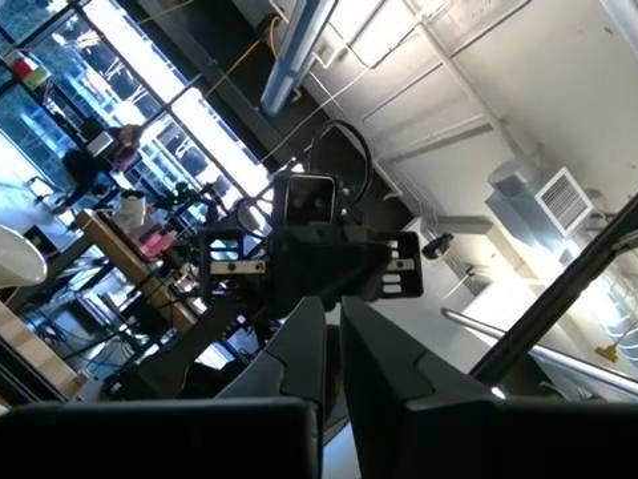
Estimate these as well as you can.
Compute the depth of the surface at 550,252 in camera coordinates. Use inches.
120.8 in
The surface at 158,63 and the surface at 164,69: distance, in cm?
7.5 cm
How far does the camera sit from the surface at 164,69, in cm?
393.9 cm
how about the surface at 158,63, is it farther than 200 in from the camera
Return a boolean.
False
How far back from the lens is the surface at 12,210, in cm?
322.0 cm
